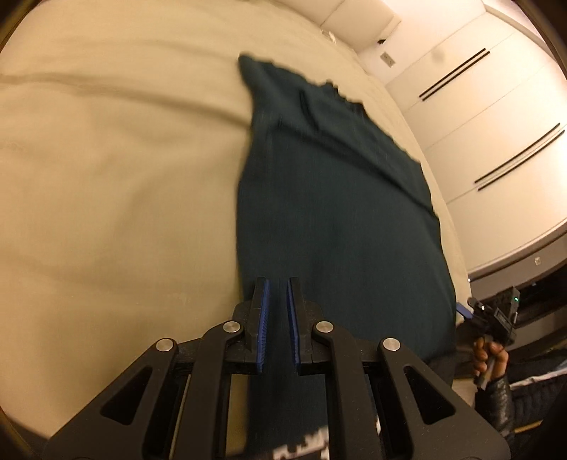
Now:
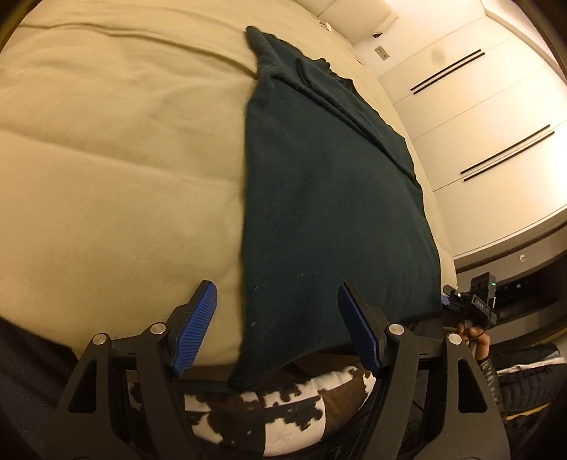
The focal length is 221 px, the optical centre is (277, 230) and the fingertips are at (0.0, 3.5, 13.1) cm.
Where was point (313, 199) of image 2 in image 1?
[321, 299]
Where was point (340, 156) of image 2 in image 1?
[353, 222]
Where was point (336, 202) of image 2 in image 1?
[347, 290]
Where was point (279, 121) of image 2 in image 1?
[279, 196]
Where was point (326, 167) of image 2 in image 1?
[337, 246]
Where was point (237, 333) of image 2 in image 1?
[241, 441]
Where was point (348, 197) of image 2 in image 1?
[361, 276]
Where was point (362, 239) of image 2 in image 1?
[374, 320]
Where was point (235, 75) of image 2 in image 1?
[224, 133]
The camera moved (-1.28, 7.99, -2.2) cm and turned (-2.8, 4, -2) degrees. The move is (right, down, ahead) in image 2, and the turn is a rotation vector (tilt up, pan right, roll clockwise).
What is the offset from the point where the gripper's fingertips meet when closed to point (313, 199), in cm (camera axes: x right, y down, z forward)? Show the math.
Same point in image 1: (321, 299)
Lens distortion: small
With the camera's turn undone = (321, 299) rotated by (2.8, -4, 2) degrees = (302, 288)
Parallax in y = 288 - 199 = 89 px
Pixels from centre = 288 - 230 = 58 px
Depth = (focal length · move down - pixels from centre · move ahead) / parallax = (221 · 7.99 - 58 · (-2.2)) / 89 = (1765.79 - (-127.6)) / 89 = 1893.39 / 89 = 21.3 cm
Right of the camera ≈ 3.6 cm
Down from the camera ≈ -3.1 cm
Offset = (right, down, depth) - fingertips = (3.6, -3.1, 21.3) - (0.0, 3.5, 13.1) = (3.6, -6.6, 8.2) cm
Is that point where the fingertips would close? no
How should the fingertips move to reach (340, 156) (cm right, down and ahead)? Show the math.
Same point in image 1: (353, 222)
Lens distortion: too large to triangulate
Depth ≈ 27.2 cm
Right of the camera ≈ 8.3 cm
Down from the camera ≈ -9.8 cm
Offset = (right, down, depth) - fingertips = (8.3, -9.8, 27.2) - (0.0, 3.5, 13.1) = (8.3, -13.3, 14.1) cm
Is that point where the fingertips would close? no
